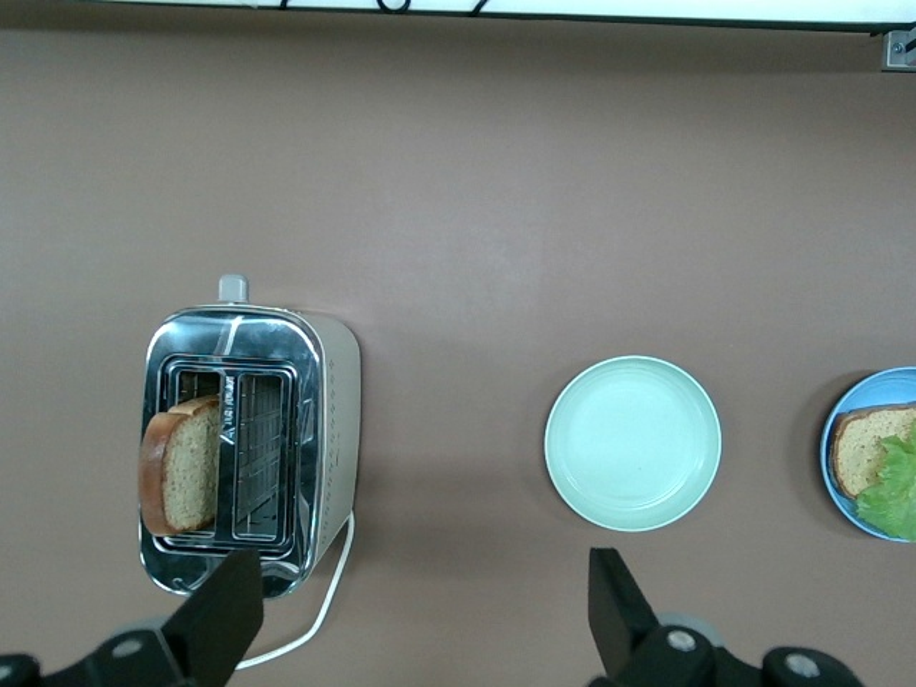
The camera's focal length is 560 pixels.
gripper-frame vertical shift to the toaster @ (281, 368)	up 0.020 meters
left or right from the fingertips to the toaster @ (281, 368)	left
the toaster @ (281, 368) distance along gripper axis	0.298 meters
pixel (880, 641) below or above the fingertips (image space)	below
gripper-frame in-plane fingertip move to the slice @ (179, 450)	left 0.212 meters, down 0.040 meters
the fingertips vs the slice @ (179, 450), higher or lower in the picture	lower
